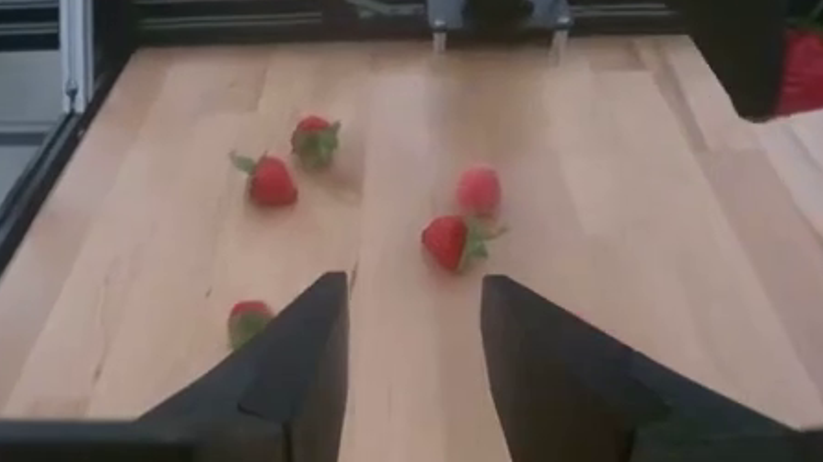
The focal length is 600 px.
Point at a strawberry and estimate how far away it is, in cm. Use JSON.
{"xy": [315, 133], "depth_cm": 42.8}
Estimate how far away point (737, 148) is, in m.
0.430
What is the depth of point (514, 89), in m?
0.498
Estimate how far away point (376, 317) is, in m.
0.346
